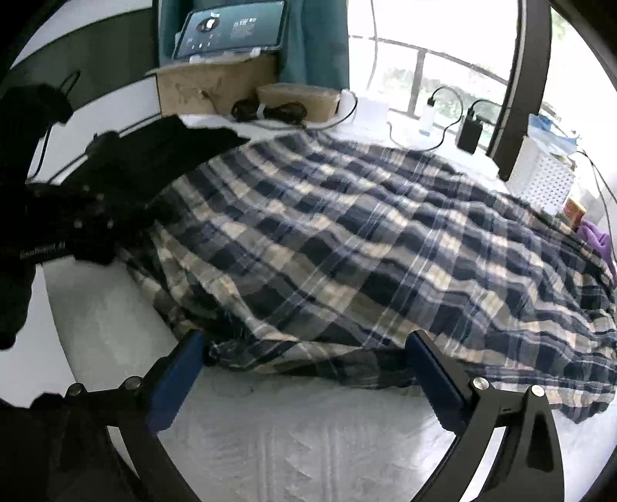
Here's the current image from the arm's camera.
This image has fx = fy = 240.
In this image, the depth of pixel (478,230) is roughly 16.7 cm.
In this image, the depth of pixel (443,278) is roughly 13.5 cm.
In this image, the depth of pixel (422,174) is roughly 22.7 cm.
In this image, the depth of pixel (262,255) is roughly 15.5 cm.
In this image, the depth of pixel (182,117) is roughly 43.8 cm.
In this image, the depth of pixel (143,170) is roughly 23.2 cm.
